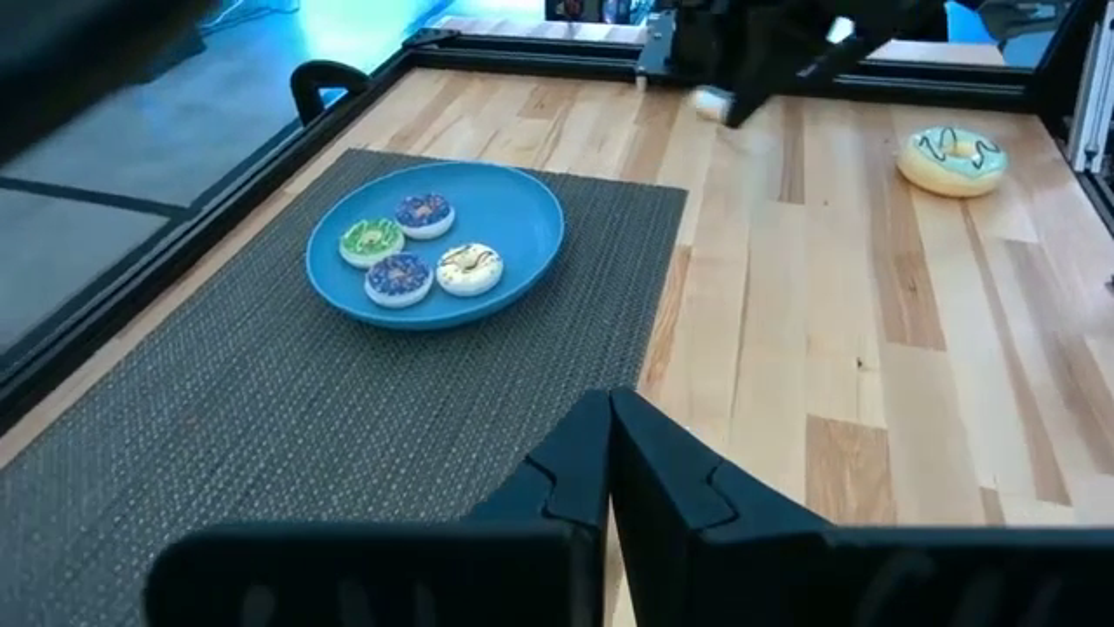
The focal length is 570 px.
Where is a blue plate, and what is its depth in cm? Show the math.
Location: (509, 208)
Edge pixels: (308, 245), (559, 245)
Size in the image = 559 - 308 = 251 px
Real size ≈ 19.2 cm
Distance from the camera = focal length * real size / size in the image = 570 * 19.2 / 251 = 43.6 cm
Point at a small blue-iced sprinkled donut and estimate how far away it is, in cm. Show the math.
Location: (401, 277)
Edge pixels: (376, 303), (419, 260)
Size in the image = sqrt((419 - 376)^2 + (303 - 260)^2) = 61 px
Real size ≈ 4.6 cm
Distance from the camera = focal length * real size / size in the image = 570 * 4.6 / 61 = 43.0 cm
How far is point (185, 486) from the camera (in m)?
0.322
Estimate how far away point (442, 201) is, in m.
0.477
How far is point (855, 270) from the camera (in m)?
0.431
